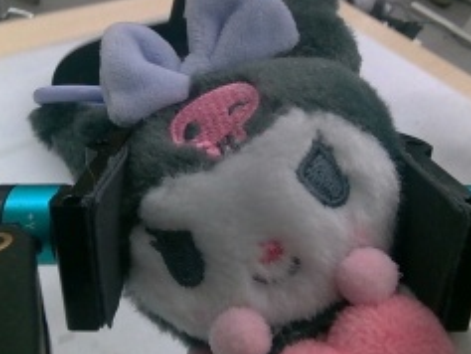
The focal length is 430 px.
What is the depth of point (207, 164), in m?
0.09
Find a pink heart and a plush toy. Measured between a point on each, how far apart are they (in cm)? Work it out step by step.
Pink heart: at (386, 353), depth ≈ 7.0 cm
Plush toy: at (263, 195), depth ≈ 8.1 cm
Gap in the image plane ≈ 3.1 cm
Depth gap = 8.1 - 7.0 = 1.1 cm
Total distance = √(gap in the image plane² + depth gap²) = √(3.1² + 1.1²) = 3.3 cm
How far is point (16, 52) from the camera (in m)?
0.36
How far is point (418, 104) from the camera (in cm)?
46.3
